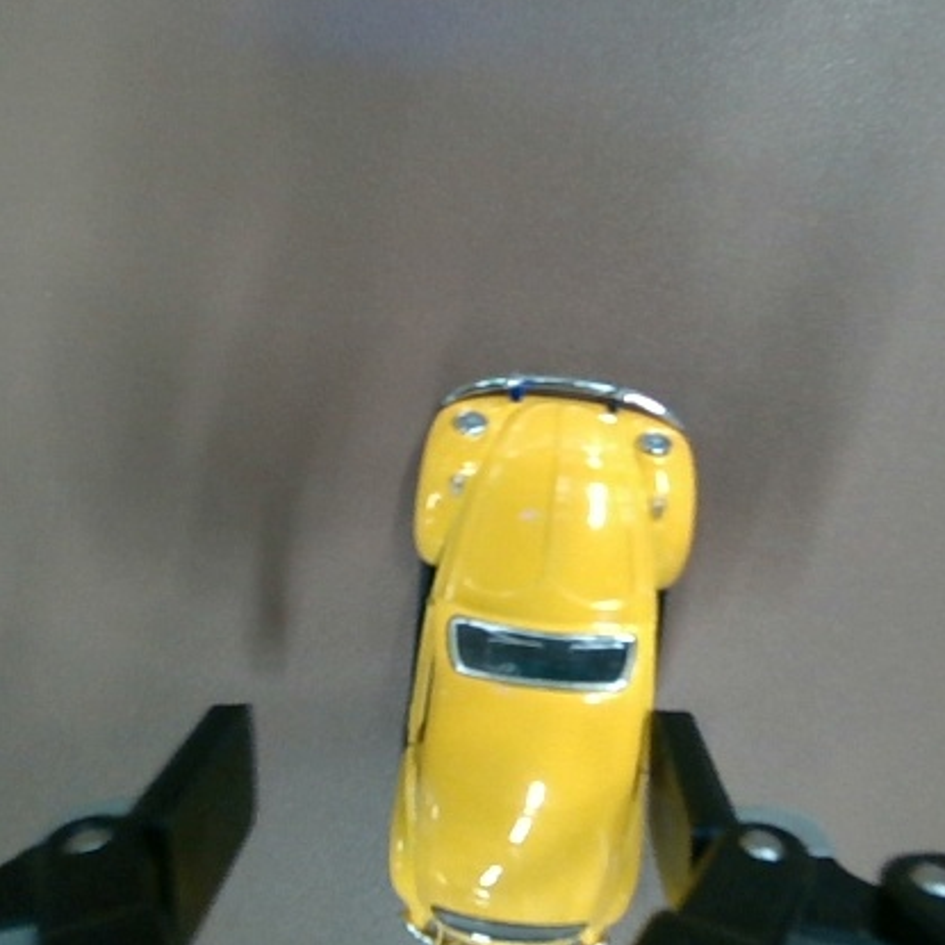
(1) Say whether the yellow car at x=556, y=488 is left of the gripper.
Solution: no
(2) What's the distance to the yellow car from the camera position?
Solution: about 5.6 in
